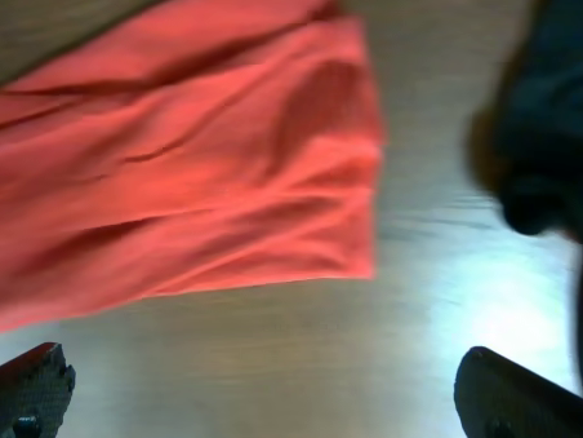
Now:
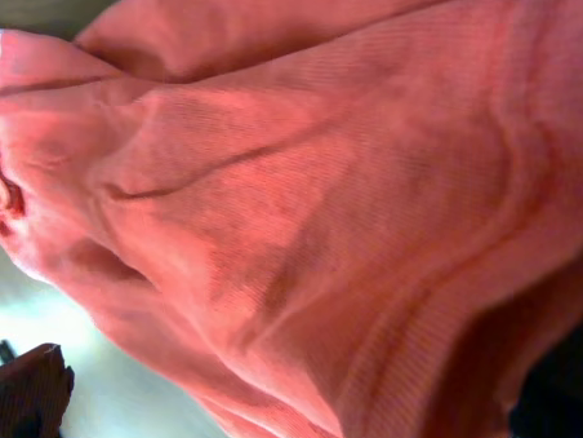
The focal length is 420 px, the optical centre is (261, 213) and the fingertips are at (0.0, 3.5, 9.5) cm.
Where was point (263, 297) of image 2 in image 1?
[269, 153]
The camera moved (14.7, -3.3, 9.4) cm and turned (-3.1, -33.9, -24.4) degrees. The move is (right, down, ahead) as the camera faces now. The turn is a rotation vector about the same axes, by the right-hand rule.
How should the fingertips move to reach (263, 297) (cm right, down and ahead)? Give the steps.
Same point in image 1: (269, 153)
Lens distortion: small
Without the rotation = (269, 153) rotated by (3.1, 33.9, 24.4) degrees = (587, 186)
Disparity in x = 587 - 263 = 324 px
Pixels from centre = 587 - 261 = 326 px
Depth = (focal length * move right - pixels from centre * move ahead) / disparity = (420 * 14.7 - 326 * 9.4) / 324 = (6174 - 3064.4) / 324 = 3109.6 / 324 = 9.6 cm
Right of the camera = (x - centre x) * depth / focal length = (263 - 261) * 9.6 / 420 = 0.0 cm
Down from the camera = (y - centre y) * depth / focal length = (297 - 213) * 9.6 / 420 = 1.9 cm
From the fingertips = (right, down, depth) - fingertips = (0.0, 1.9, 9.6) - (0.0, 3.5, 9.5) = (0.0, -1.6, 0.1) cm
Between the fingers? maybe
